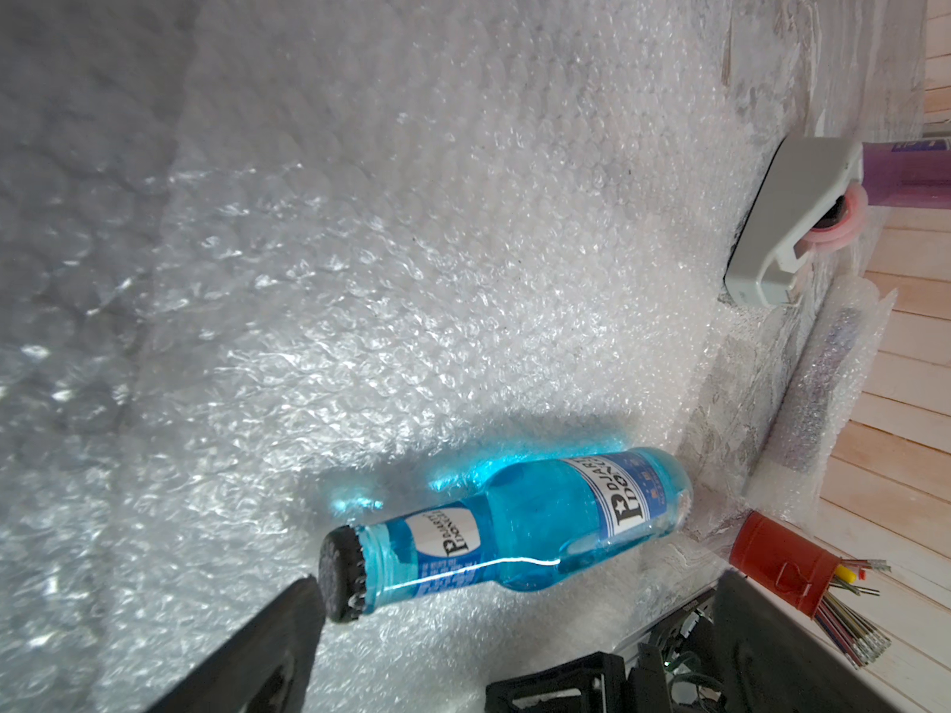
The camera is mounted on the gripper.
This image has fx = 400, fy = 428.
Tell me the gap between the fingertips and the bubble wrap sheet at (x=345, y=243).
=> 10.7 centimeters
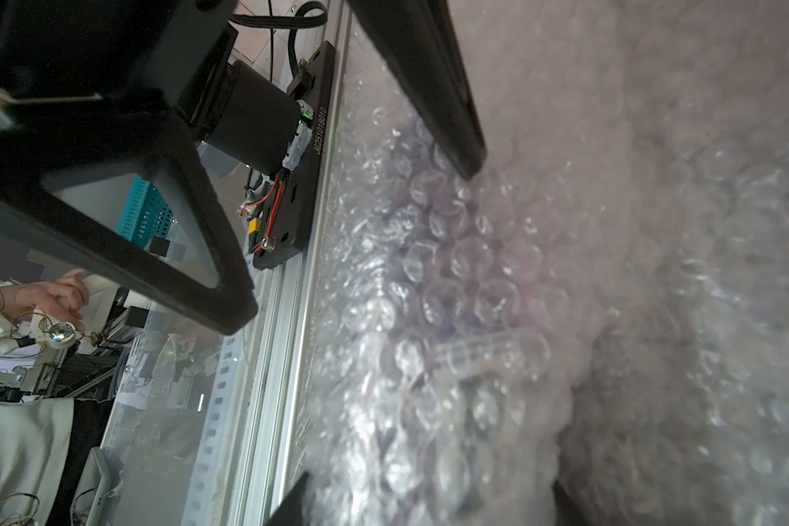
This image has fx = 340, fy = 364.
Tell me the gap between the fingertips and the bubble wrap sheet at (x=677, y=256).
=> 8.5 centimeters
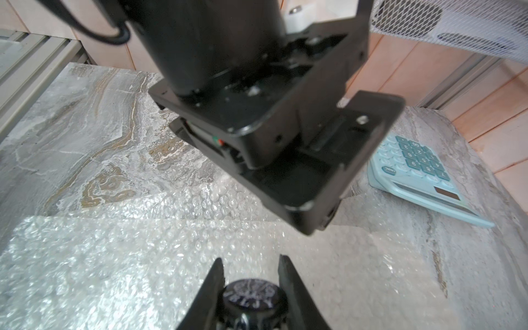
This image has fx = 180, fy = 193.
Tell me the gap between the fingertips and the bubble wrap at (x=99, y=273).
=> 14.8 centimeters
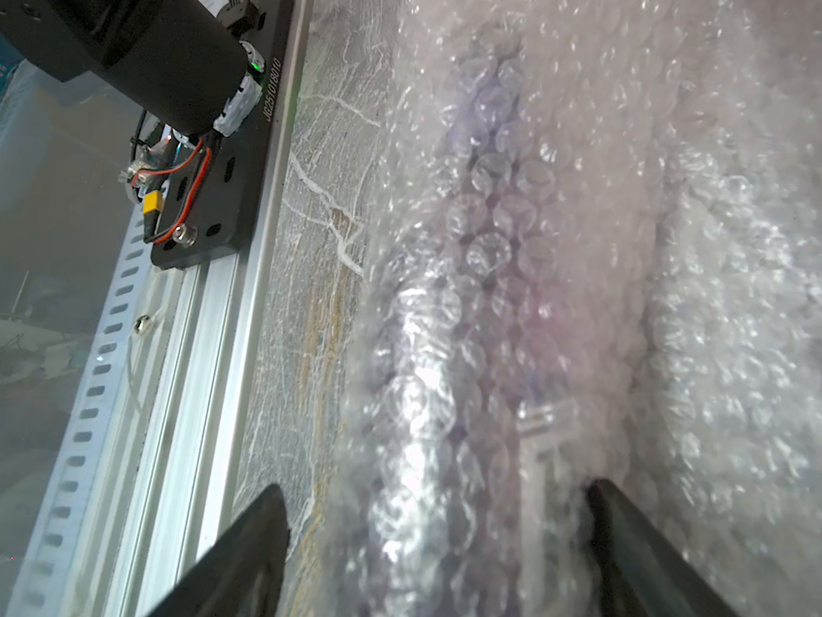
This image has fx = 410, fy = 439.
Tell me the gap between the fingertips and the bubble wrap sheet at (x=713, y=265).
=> 9.3 centimeters
